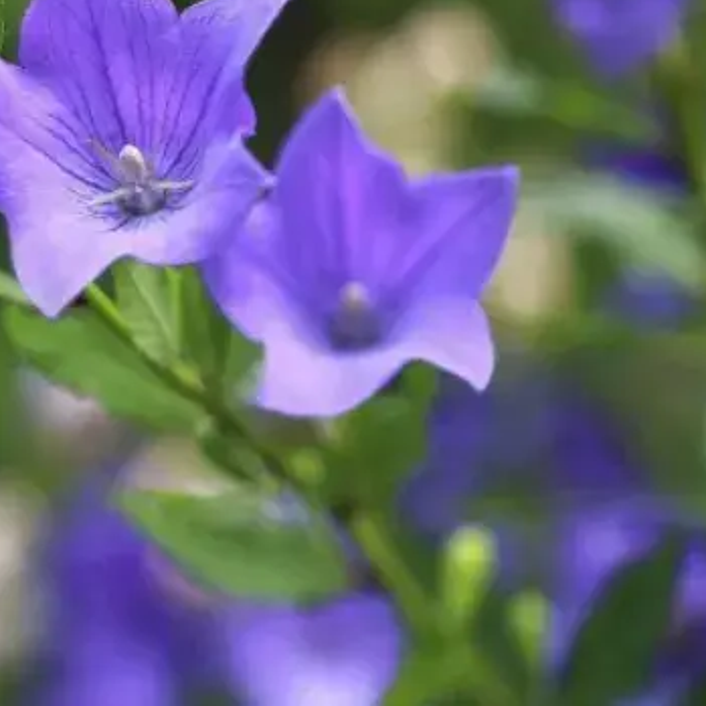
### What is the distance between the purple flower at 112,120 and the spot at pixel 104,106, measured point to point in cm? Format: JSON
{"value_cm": 0.3}

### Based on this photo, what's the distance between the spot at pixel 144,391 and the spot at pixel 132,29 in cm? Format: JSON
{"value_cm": 7.8}

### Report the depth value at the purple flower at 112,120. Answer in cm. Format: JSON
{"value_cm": 48.3}

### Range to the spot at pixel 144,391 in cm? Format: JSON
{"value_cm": 51.8}

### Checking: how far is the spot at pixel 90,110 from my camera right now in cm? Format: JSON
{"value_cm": 47.8}

